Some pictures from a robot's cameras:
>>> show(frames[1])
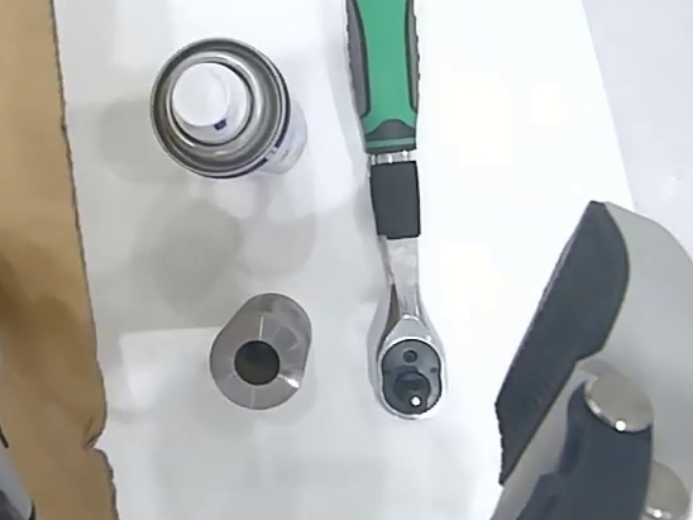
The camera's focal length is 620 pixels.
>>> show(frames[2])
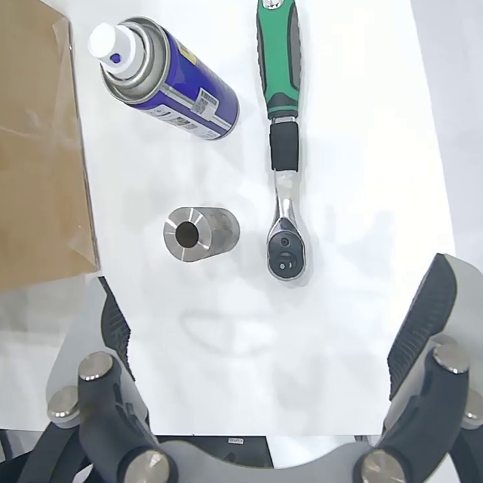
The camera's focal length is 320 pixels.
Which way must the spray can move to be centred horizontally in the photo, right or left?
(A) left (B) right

(B)

